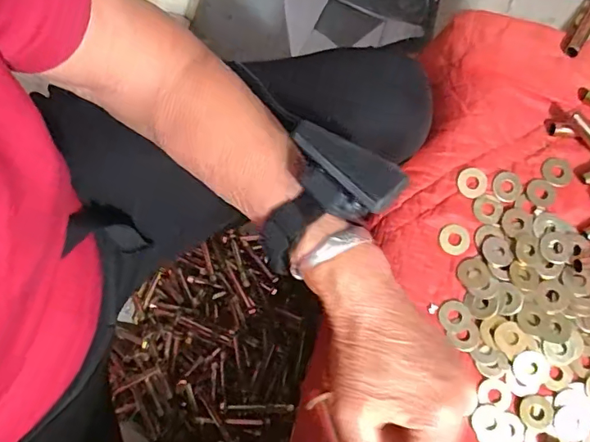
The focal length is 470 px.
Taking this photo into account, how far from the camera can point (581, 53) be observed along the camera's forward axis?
0.422 meters

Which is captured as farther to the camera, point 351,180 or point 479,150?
point 479,150

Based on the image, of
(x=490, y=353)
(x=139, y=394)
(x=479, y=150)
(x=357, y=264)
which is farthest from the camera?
(x=139, y=394)

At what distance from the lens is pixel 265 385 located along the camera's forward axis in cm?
68.4

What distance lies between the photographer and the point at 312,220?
0.914 feet

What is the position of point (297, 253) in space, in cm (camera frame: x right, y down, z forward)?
(0.1, 2.0, 28.6)

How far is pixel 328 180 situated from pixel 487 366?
0.664 ft

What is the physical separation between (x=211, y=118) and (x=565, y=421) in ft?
1.094

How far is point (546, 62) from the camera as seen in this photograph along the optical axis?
41.6cm

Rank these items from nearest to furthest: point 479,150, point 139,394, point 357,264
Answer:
1. point 357,264
2. point 479,150
3. point 139,394

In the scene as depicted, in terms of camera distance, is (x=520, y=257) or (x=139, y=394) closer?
(x=520, y=257)

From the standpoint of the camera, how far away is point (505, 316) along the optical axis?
360 mm

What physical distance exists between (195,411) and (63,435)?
0.772ft

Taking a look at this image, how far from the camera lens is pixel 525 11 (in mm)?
445

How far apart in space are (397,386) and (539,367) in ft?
0.531

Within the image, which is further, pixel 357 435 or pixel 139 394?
pixel 139 394

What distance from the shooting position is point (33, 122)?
25.6 cm

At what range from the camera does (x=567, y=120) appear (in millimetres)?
399

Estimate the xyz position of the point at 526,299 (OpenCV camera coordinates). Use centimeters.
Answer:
(17.8, 6.0, 36.1)

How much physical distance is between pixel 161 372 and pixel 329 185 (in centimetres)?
54.1

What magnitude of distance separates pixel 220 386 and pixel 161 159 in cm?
41.6

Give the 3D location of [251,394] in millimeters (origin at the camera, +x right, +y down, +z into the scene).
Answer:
(-62, 252, 685)

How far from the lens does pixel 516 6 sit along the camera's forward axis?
0.447 m
